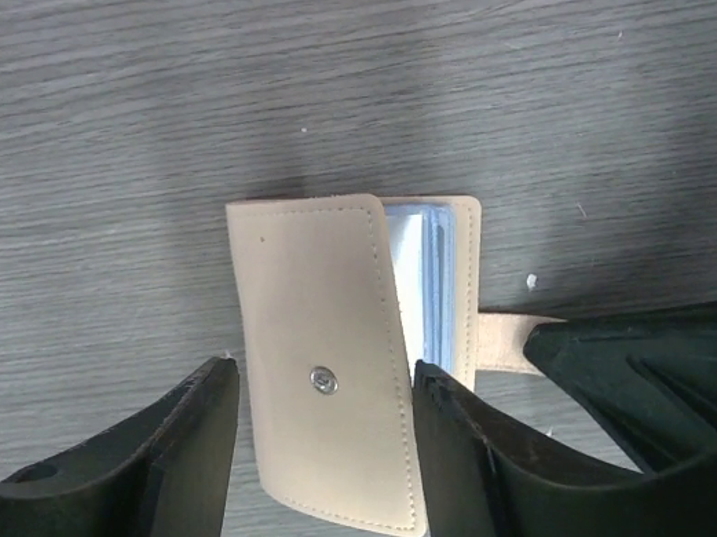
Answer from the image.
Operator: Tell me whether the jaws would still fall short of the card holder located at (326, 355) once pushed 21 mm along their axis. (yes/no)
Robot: no
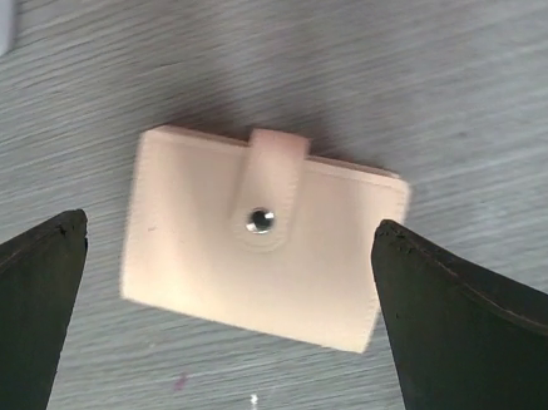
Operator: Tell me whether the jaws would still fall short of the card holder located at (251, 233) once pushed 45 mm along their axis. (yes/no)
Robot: no
